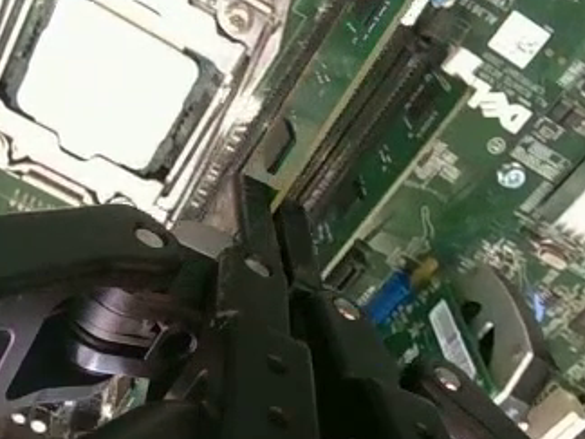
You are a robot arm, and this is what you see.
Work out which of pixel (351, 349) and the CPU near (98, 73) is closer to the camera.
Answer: Pixel (351, 349) is in front.
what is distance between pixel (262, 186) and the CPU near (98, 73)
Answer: Straight line: 6.7cm.
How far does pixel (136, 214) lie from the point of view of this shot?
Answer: Approximately 12.3cm.
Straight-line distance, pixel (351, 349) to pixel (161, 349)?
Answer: About 3.1cm apart.
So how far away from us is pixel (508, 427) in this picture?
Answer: That's 12.0cm.
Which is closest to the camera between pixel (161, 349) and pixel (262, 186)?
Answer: Pixel (161, 349) is the nearer one.
